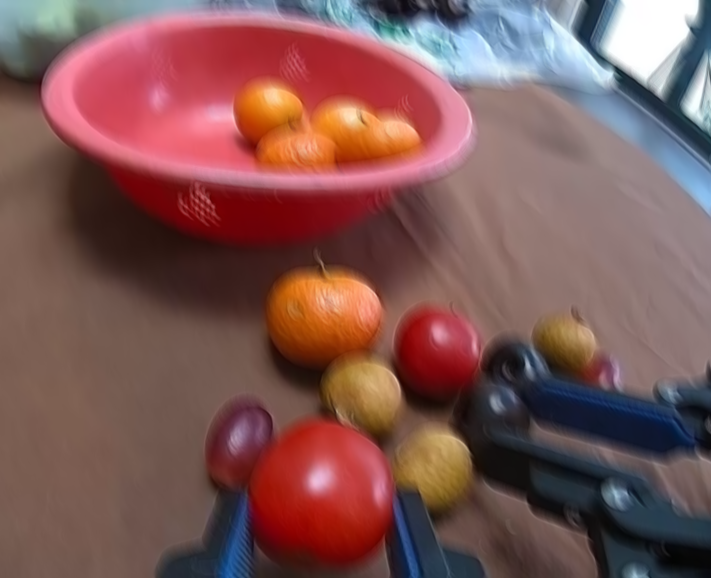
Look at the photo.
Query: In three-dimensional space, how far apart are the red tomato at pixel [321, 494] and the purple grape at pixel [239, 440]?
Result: 2.3 in or so.
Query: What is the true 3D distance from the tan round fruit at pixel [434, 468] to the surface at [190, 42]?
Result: About 10.5 in apart.
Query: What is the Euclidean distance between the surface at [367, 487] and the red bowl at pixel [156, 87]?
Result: About 10.3 in.
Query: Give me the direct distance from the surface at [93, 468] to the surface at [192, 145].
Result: Just about 7.5 in.
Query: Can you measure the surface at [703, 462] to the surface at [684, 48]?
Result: About 106.3 in apart.
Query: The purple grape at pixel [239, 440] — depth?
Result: The camera is 6.1 in from the purple grape at pixel [239, 440].
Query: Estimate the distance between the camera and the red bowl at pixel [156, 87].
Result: The depth is 11.2 in.
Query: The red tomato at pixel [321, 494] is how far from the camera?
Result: 4.0 in or so.
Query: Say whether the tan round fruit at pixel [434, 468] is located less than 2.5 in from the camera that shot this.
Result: No
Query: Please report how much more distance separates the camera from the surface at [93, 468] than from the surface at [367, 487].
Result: Looks like 1.8 in.
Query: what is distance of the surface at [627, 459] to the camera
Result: Roughly 7.9 in.
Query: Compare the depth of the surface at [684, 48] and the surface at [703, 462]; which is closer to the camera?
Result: The surface at [703, 462] is in front.
